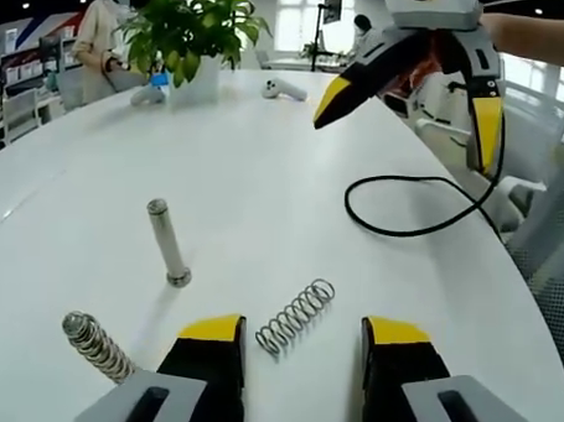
<question>What is the depth value of the spot at (244, 206)?
[A] 9.2 in
[B] 6.4 in</question>
<answer>A</answer>
<question>Which is closer: the potted plant at (185, 31), the spring at (296, 317)?
[A] the spring
[B] the potted plant</question>
<answer>A</answer>
<question>Guess how far the spot at (247, 3) is from the lens.
[A] 19.0 in
[B] 36.5 in</question>
<answer>A</answer>
<question>What distance separates the spring at (296, 317) from the spot at (244, 206)?
[A] 4.8 in
[B] 8.2 in</question>
<answer>A</answer>
<question>Find the distance between the spot at (321, 35) and the camera.
[A] 9.9 in
[B] 91.0 in
[C] 20.7 in
[D] 43.4 in</question>
<answer>B</answer>
<question>Which of these two is further from the camera: the spot at (433, 110), the spot at (310, 36)?
[A] the spot at (433, 110)
[B] the spot at (310, 36)</question>
<answer>B</answer>
<question>How far away from the viewer does the spot at (203, 238) sit?
[A] 14.7 in
[B] 7.7 in
[C] 28.0 in</question>
<answer>B</answer>
<question>How far into the scene is the spot at (319, 191), counting from the camera?
[A] 22.0 in
[B] 103.1 in
[C] 10.2 in
[D] 47.6 in</question>
<answer>C</answer>
